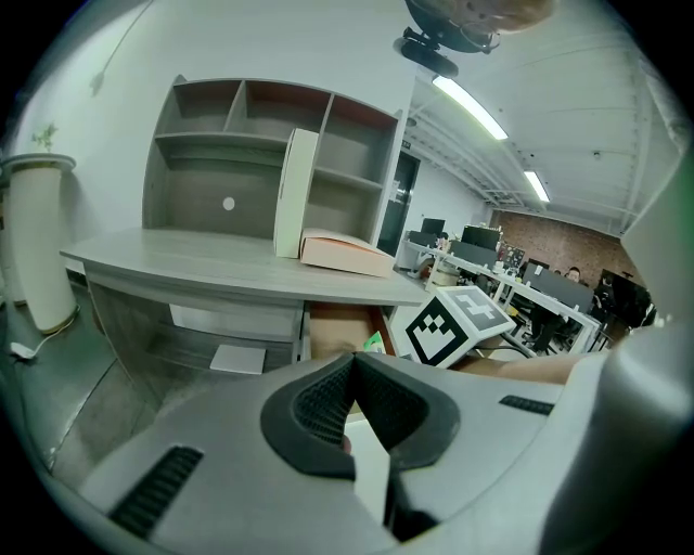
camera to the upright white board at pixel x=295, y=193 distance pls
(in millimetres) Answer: About 368 mm
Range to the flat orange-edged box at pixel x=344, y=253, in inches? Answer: About 15.4 in
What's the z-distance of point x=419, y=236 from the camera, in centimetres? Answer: About 318.2 cm
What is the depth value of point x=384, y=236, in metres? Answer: About 3.644 m
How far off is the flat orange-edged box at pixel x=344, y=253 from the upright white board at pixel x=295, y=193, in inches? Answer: About 7.5 in
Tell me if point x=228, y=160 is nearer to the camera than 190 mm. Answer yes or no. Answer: No
